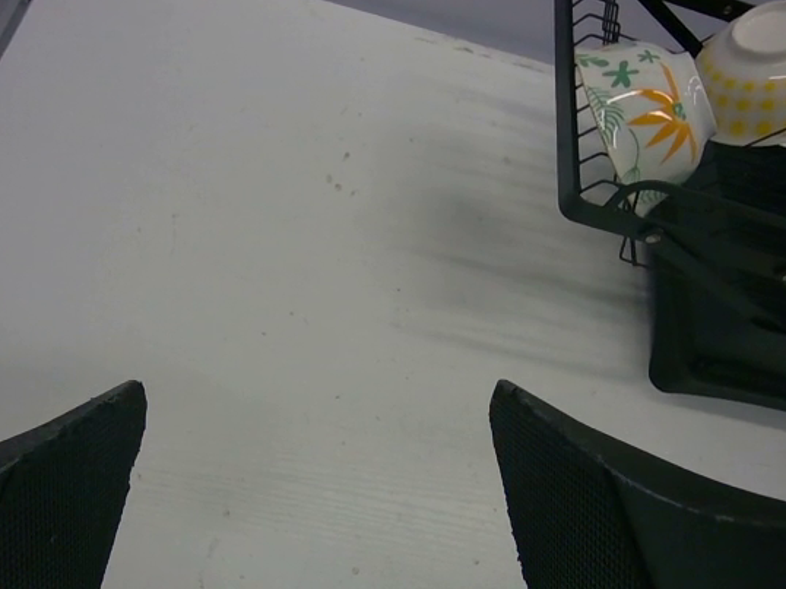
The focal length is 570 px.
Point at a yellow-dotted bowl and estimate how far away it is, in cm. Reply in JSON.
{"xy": [750, 66], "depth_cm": 40.1}
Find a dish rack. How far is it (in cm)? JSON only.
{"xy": [718, 243], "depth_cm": 33.0}
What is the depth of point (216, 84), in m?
0.510
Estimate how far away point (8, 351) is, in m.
0.380
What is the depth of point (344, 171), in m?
0.499
